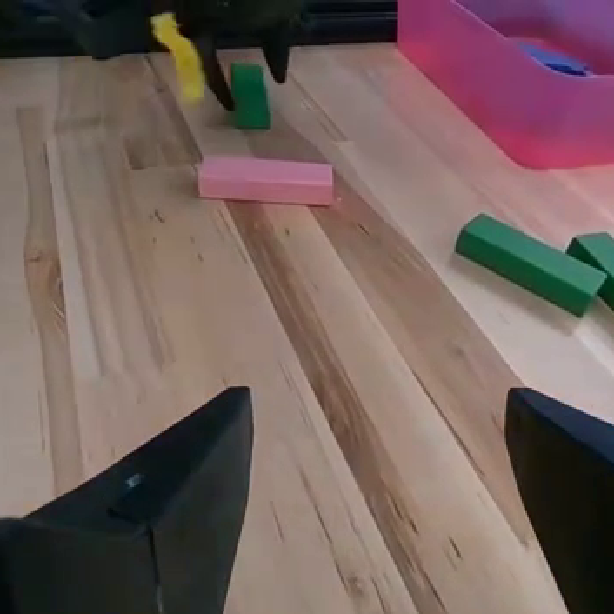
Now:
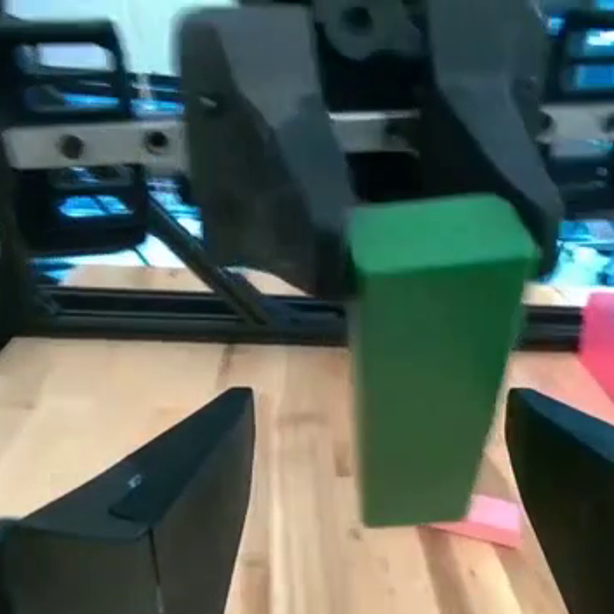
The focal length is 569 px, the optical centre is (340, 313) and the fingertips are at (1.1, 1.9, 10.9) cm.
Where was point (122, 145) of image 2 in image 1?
out of view
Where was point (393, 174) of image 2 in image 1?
out of view
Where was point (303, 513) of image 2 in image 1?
[95, 207]
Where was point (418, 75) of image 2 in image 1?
out of view
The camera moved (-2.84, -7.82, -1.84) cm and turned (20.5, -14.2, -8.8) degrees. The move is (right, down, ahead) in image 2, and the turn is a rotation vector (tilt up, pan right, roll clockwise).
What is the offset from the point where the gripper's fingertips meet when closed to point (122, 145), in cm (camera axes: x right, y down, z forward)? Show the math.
Match in image 1: out of view, so can't triangulate
Estimated depth ≈ 13.8 cm
Right of the camera = (x - centre x) * depth / focal length = (122 - 340) * 13.8 / 569 = -5.3 cm
Down from the camera = (y - centre y) * depth / focal length = (145 - 313) * 13.8 / 569 = -4.1 cm
Offset = (right, down, depth) - fingertips = (-5.3, -4.1, 13.8) - (1.1, 1.9, 10.9) = (-6.4, -6.0, 2.9) cm
Between the fingers? no
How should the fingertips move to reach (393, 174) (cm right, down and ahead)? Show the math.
Match in image 1: out of view, so can't triangulate
Estimated depth ≈ 15.4 cm
Right of the camera = (x - centre x) * depth / focal length = (393 - 340) * 15.4 / 569 = 1.4 cm
Down from the camera = (y - centre y) * depth / focal length = (174 - 313) * 15.4 / 569 = -3.8 cm
Offset = (right, down, depth) - fingertips = (1.4, -3.8, 15.4) - (1.1, 1.9, 10.9) = (0.3, -5.7, 4.5) cm
Between the fingers? no
